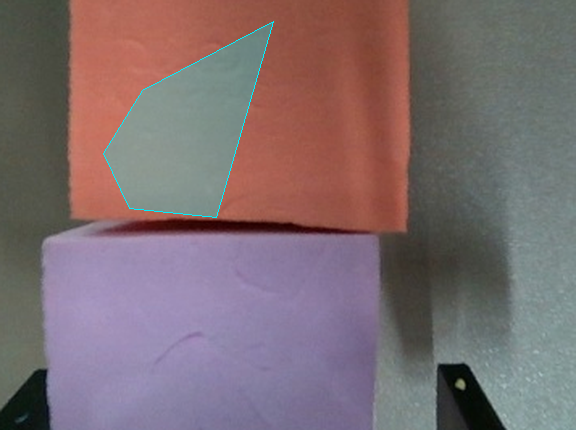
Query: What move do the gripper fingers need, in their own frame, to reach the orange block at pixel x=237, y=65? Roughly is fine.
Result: left: 0 mm; up: 80 mm; back: 41 mm
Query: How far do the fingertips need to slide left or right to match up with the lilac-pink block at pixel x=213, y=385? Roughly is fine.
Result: left: 5 mm
